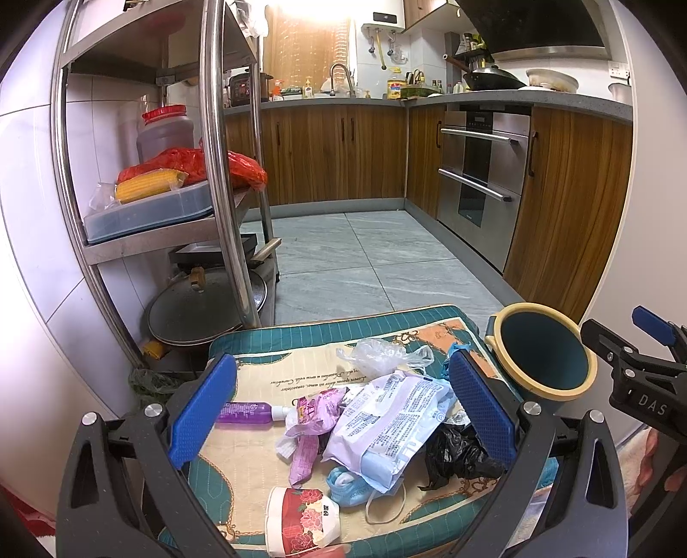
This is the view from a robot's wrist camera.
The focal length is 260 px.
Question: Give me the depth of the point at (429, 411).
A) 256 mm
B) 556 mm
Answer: A) 256 mm

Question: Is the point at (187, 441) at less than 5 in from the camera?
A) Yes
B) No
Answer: A) Yes

